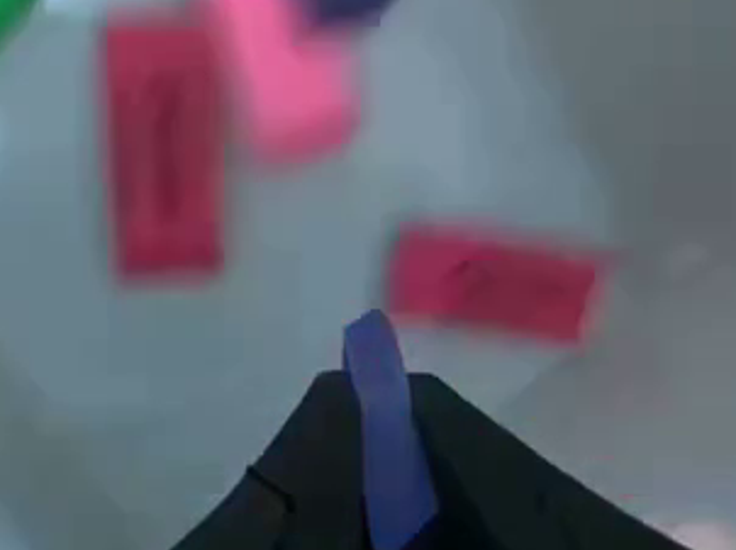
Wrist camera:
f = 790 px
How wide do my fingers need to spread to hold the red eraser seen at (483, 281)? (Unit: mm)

Probably around 20 mm.

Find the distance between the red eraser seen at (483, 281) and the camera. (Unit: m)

I'd say 0.171 m.

